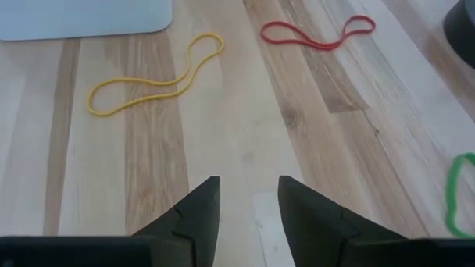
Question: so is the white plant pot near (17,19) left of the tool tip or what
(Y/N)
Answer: Y

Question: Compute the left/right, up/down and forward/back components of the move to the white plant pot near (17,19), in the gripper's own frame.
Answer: 20.4 cm left, 8.0 cm up and 16.0 cm forward

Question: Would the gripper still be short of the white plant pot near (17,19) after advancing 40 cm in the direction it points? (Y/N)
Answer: N

